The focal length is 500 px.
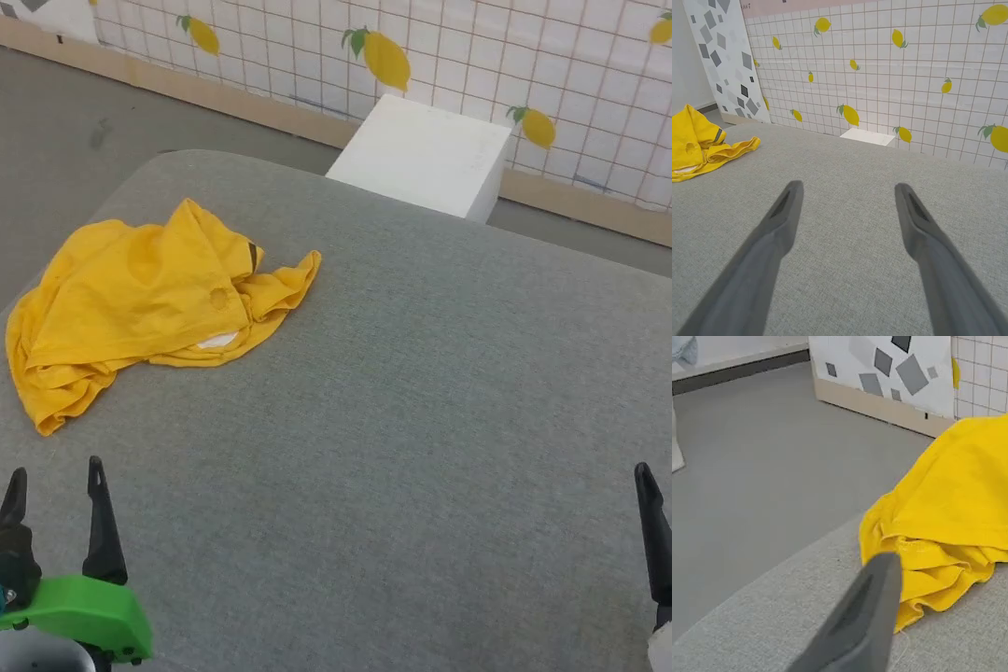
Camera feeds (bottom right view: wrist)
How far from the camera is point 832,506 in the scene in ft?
3.78

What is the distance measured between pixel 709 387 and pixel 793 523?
101.7 cm

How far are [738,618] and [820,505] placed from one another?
32.21 inches

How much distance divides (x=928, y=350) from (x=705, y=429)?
715 mm

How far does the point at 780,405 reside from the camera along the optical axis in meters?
1.73

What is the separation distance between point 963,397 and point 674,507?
71.9cm

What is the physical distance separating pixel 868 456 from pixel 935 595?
1065 millimetres

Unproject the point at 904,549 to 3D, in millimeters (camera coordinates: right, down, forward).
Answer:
(40, 28, 311)

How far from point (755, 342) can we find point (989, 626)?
1.86 metres

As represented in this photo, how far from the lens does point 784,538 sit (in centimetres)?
107.1

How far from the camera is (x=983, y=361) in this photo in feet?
3.77

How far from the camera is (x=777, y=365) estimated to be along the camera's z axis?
2073mm

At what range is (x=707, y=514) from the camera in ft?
3.90

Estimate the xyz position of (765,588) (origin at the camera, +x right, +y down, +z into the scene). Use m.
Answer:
(-0.050, 0.059, 0.374)

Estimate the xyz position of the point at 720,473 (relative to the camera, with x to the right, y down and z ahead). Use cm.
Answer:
(-28.3, -7.3, 135.8)

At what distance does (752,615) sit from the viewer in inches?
13.71

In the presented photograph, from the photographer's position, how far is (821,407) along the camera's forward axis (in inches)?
65.86

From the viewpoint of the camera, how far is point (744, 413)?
1689 mm
